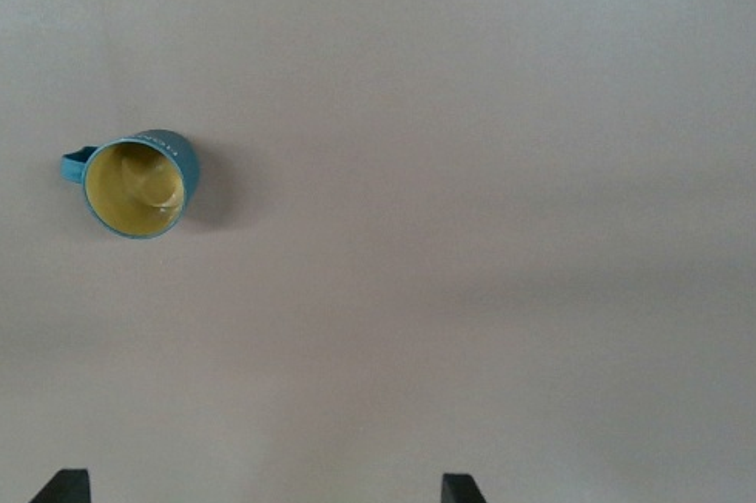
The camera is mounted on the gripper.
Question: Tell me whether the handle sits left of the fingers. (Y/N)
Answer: Y.

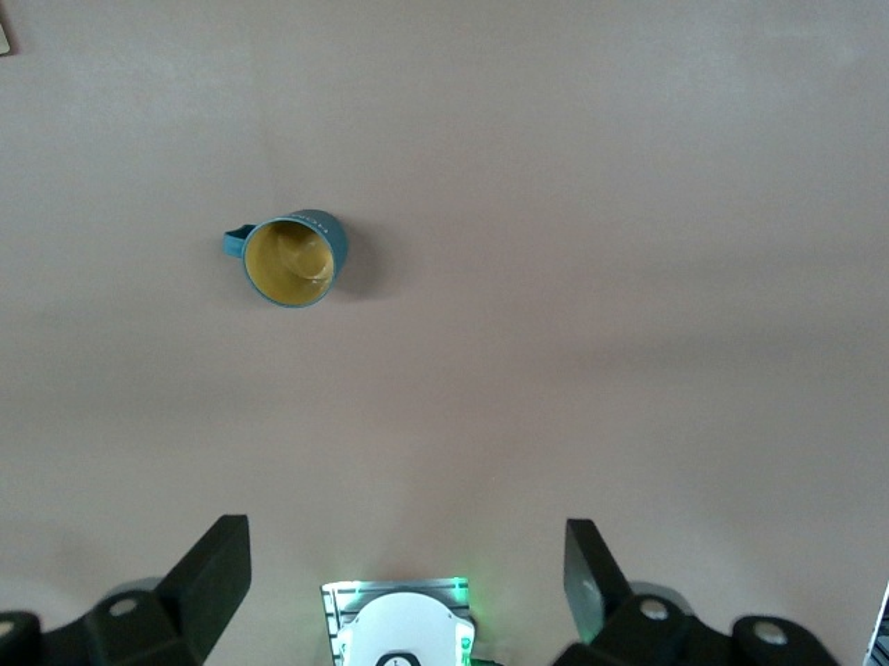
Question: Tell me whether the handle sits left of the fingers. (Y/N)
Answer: Y.

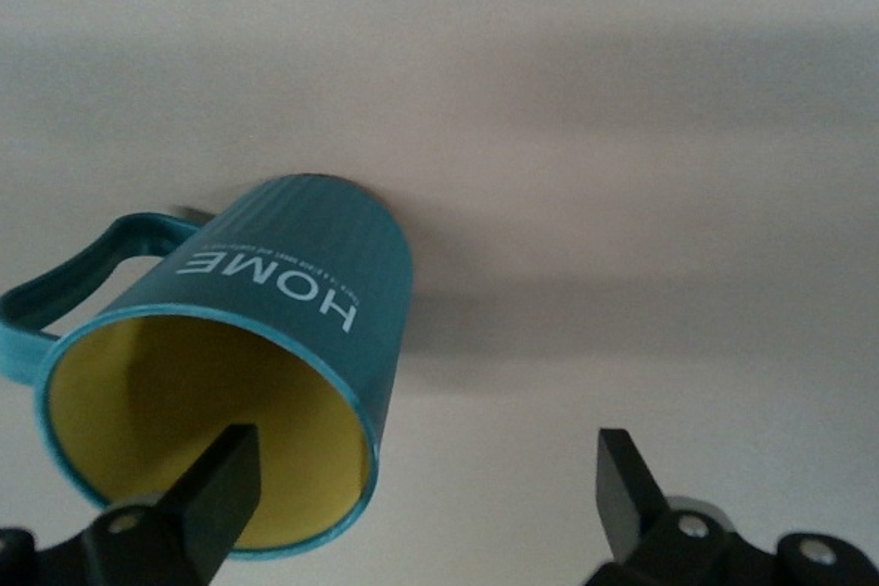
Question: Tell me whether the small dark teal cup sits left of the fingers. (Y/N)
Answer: Y.

